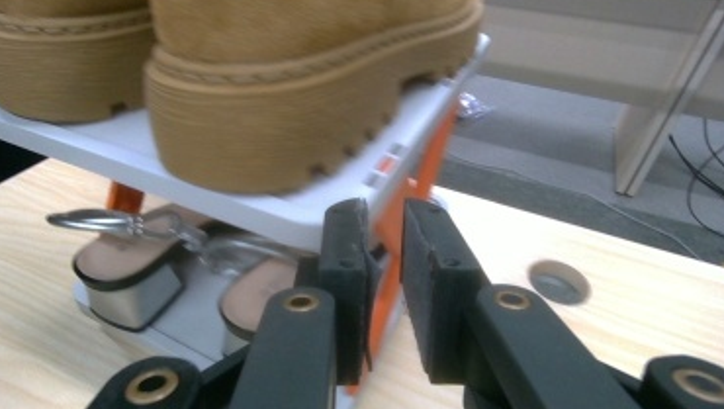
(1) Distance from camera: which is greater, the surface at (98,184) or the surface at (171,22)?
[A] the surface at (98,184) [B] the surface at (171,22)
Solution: A
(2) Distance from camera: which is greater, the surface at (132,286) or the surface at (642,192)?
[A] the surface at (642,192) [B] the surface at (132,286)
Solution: A
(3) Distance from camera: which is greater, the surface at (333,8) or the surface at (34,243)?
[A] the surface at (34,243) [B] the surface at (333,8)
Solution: A
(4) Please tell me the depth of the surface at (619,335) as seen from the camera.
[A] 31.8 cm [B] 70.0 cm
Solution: A
